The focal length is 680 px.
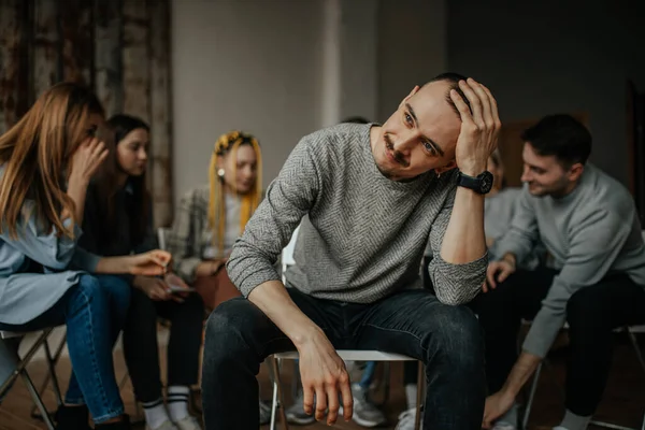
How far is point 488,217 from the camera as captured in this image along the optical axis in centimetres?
323

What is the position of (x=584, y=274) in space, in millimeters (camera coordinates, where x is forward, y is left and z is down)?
(2248, -869, 198)

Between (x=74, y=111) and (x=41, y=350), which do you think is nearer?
(x=74, y=111)

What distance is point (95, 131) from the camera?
2240 mm

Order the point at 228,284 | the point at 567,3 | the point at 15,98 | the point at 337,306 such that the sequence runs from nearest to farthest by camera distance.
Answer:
the point at 337,306, the point at 228,284, the point at 15,98, the point at 567,3

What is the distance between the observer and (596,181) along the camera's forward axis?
2420 millimetres

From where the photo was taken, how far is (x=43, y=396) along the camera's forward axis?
9.39 feet

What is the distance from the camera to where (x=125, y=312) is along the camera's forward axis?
2133 millimetres

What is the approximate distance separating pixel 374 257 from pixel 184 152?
288 cm

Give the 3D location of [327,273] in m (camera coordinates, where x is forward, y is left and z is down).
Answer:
(1.66, -0.01, 0.14)

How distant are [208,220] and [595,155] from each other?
16.0ft

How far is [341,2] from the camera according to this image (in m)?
4.75

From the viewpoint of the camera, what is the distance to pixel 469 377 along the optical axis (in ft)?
4.22

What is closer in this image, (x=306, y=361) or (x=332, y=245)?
(x=306, y=361)

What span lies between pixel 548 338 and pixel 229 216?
1465 millimetres

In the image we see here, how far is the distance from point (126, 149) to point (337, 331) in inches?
57.7

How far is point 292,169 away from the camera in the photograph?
1.54m

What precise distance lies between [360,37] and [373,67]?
230 millimetres

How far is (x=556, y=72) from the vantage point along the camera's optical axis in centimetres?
692

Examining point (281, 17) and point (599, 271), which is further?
point (281, 17)

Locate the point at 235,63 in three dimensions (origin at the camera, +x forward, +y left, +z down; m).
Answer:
(4.51, 0.58, -1.01)

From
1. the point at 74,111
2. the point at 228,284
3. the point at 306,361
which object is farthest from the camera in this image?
the point at 228,284

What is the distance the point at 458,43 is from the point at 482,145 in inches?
251
